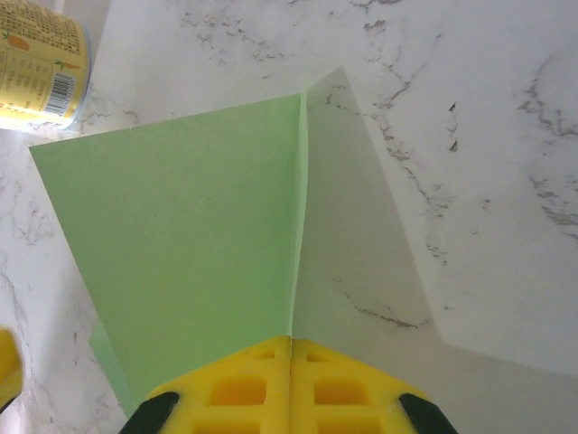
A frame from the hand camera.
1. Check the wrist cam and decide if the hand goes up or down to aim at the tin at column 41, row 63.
Up.
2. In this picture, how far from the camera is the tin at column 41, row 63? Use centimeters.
About 20.8 cm.
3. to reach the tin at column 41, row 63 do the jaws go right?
No.
